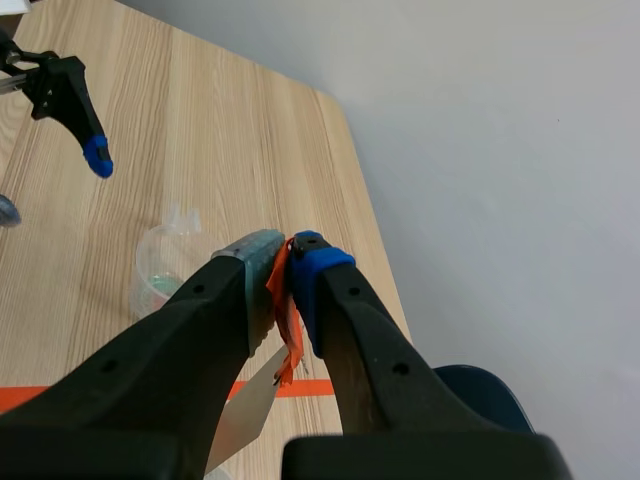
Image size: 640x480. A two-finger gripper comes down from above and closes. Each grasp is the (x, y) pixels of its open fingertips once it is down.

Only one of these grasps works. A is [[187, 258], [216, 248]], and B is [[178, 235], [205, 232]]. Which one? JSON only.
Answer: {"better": "B", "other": "misses"}

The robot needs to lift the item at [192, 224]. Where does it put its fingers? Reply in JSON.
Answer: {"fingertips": [[175, 232], [202, 223]]}

